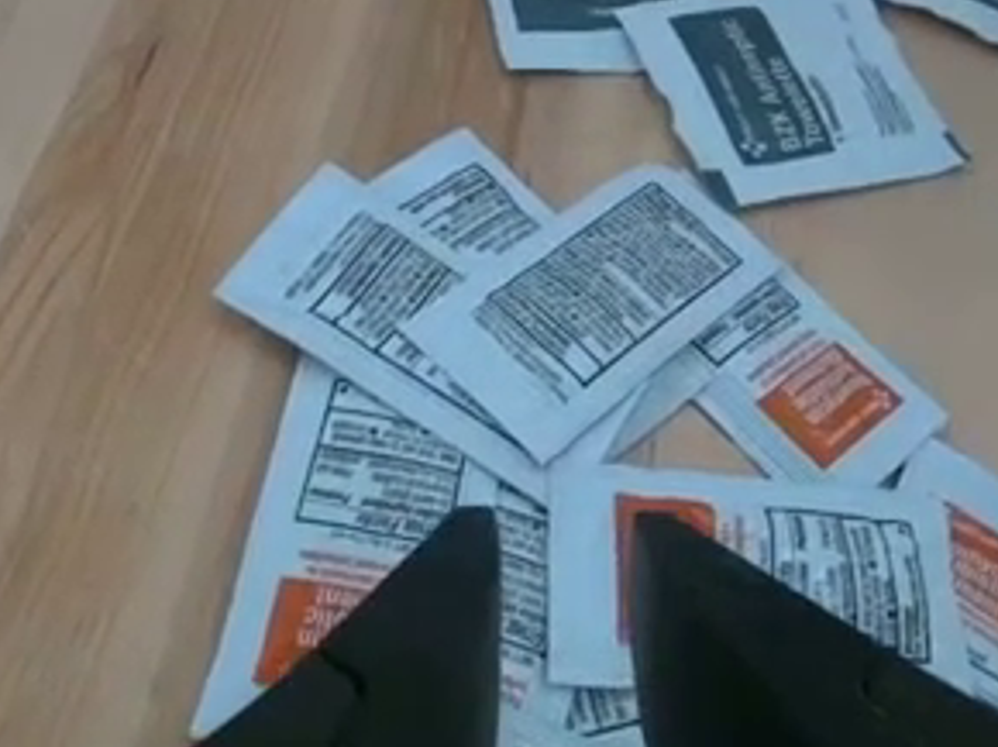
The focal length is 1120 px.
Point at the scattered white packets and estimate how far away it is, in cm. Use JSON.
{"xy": [545, 308], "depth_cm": 17.8}
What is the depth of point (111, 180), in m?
0.185
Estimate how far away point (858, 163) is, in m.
0.209
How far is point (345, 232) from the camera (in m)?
0.181
